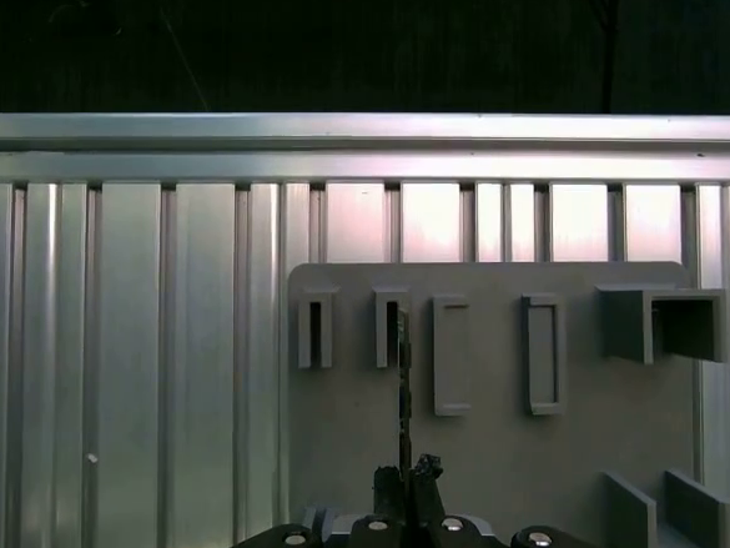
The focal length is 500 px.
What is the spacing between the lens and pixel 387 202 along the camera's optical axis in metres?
0.26

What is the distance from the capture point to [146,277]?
0.26m

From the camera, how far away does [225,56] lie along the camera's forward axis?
108.2cm

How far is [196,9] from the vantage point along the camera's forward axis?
1.09 metres

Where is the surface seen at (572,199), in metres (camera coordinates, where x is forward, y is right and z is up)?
(0.261, 0.110, 0.040)

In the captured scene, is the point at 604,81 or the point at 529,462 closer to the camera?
the point at 529,462

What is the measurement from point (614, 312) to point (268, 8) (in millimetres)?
1092

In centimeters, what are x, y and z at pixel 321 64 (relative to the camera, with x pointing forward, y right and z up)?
(108.1, -9.5, 45.7)

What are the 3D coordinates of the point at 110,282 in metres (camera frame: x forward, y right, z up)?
(0.259, -0.133, -0.005)

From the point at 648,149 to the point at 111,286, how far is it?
29.4 centimetres

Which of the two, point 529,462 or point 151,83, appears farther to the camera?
point 151,83

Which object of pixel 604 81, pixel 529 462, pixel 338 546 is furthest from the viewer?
pixel 604 81

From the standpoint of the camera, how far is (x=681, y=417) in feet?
0.82

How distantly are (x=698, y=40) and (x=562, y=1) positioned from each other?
321 mm

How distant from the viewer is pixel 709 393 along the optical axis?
0.836 feet

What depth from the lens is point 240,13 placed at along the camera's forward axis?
108.6 cm

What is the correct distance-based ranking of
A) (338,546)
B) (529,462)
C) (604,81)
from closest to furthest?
(338,546) → (529,462) → (604,81)

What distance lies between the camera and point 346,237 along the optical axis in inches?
10.23

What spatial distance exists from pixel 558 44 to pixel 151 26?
89.6 cm

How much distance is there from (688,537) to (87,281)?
0.33 meters

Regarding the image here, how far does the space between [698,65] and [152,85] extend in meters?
1.21

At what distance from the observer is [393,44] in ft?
3.55

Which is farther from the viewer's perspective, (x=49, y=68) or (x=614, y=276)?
(x=49, y=68)
